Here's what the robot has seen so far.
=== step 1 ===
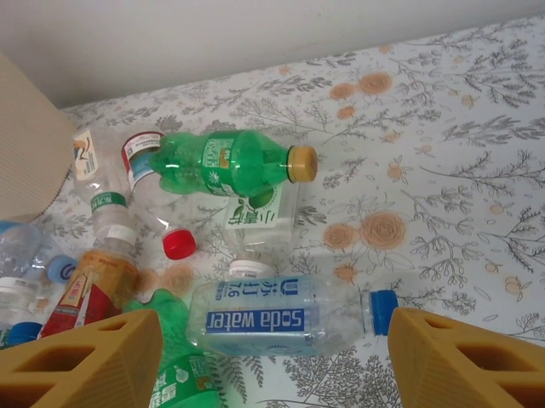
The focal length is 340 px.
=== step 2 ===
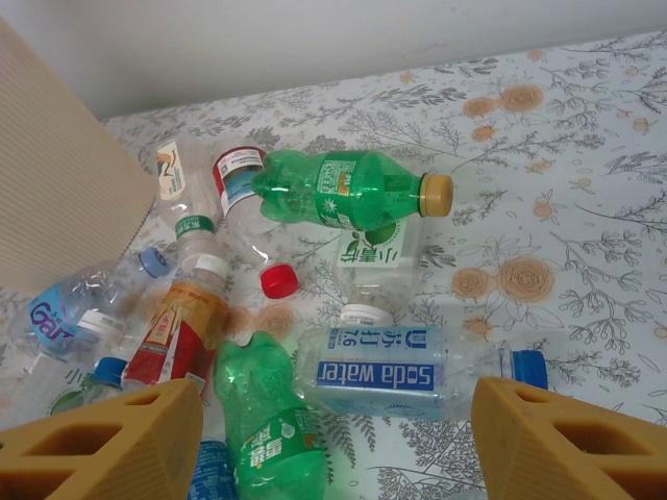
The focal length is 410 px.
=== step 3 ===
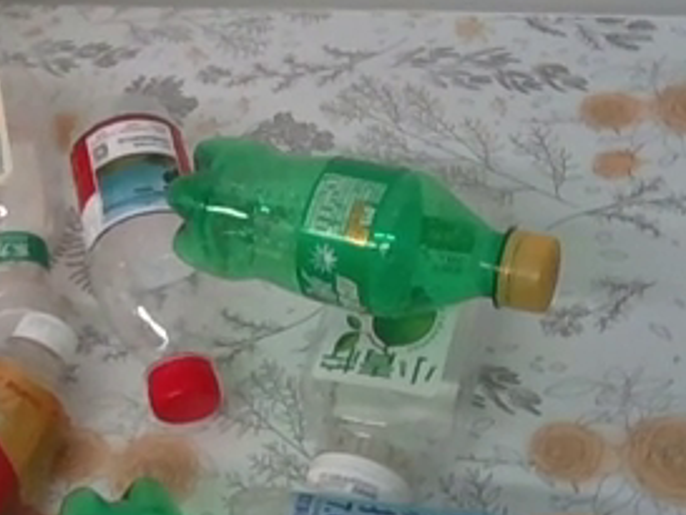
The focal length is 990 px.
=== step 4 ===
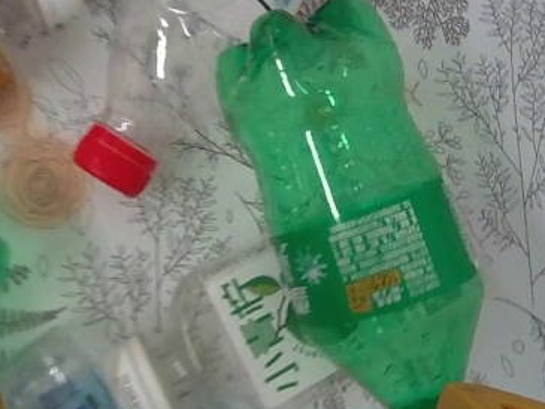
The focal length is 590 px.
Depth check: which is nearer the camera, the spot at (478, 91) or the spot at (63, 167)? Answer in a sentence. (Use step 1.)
That's the spot at (478, 91).

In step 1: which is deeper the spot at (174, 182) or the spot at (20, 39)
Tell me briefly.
Probably the spot at (20, 39).

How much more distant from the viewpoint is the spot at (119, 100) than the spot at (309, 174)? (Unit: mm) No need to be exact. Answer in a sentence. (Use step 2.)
The spot at (119, 100) is farther by 414 millimeters.

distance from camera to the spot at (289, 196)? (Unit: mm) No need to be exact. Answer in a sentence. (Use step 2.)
I'd estimate 328 millimeters.

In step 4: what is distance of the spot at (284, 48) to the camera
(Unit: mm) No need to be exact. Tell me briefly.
Somewhere near 182 millimeters.

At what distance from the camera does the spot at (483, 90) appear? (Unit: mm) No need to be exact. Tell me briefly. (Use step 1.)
Close to 355 millimeters.

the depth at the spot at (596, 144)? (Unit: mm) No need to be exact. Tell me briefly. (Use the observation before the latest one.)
Looks like 533 millimeters.

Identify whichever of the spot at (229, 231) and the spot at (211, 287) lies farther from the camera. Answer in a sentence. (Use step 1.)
The spot at (229, 231) is farther.

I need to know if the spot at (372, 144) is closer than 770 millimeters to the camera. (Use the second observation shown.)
Yes

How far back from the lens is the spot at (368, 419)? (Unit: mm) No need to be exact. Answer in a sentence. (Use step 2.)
The spot at (368, 419) sits about 303 millimeters away.

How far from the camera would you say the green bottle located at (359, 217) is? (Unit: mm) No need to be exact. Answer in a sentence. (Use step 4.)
It's about 175 millimeters away.

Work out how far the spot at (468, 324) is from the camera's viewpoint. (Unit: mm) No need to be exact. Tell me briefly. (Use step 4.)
Depth: 189 millimeters.

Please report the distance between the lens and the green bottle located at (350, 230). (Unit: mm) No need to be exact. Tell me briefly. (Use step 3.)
Roughly 389 millimeters from the viewpoint.

